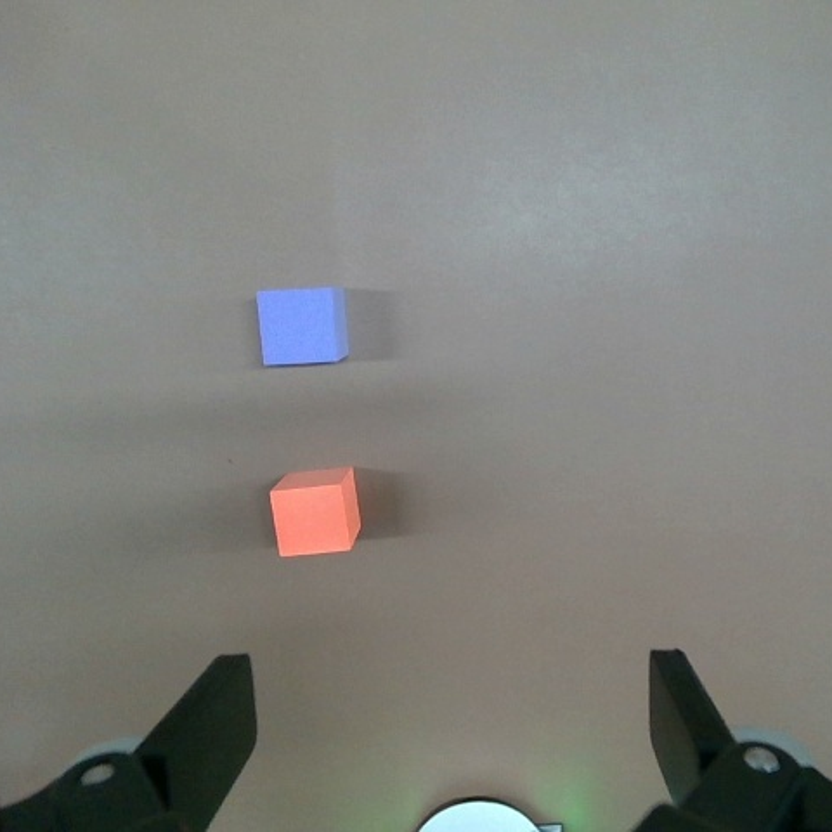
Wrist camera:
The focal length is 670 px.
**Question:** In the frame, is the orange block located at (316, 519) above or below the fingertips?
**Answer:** The orange block located at (316, 519) appears above the fingertips in the frame.

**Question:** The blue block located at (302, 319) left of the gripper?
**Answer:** Yes

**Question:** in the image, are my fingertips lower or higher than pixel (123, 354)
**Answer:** The fingertips are lower in the image.

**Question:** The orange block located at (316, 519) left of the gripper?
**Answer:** Yes

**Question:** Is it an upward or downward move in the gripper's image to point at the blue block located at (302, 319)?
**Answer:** Shift up, then it points at the blue block located at (302, 319).

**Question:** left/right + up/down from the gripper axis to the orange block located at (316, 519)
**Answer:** To line the gripper up with the orange block located at (316, 519) in its own frame, it should move 5.5 inches left and 2.9 inches down.

